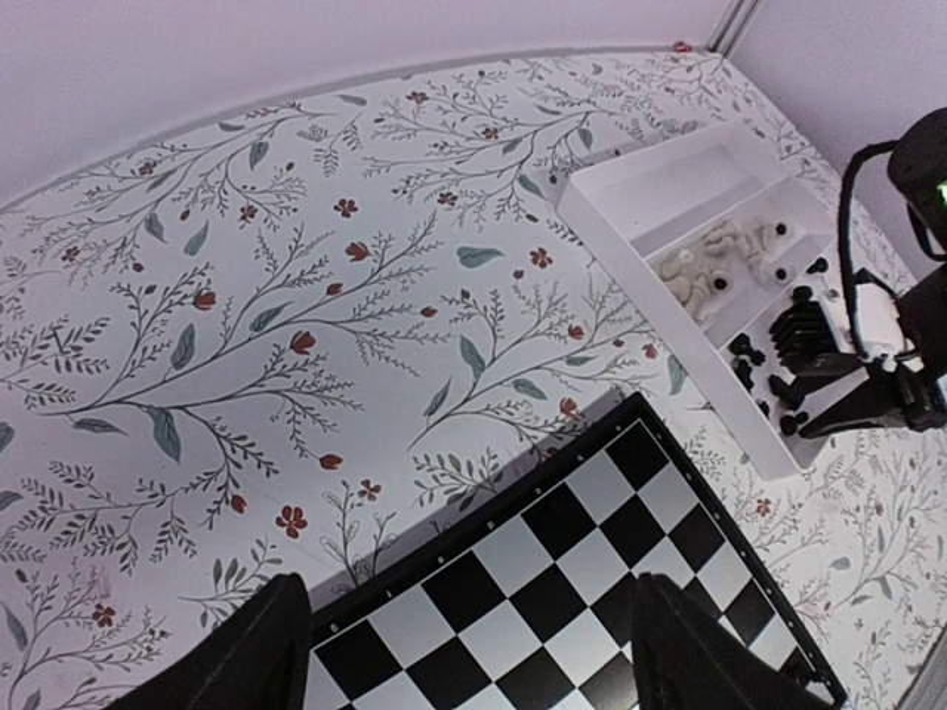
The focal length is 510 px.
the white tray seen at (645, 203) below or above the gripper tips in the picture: above
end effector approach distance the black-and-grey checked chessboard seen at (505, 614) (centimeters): 8.6
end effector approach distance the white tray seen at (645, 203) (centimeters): 34.4
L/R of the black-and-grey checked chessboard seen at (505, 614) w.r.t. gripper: right
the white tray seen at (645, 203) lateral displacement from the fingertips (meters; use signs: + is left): -0.145
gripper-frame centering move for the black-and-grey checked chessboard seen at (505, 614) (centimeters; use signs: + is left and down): (-1.7, 13.1)
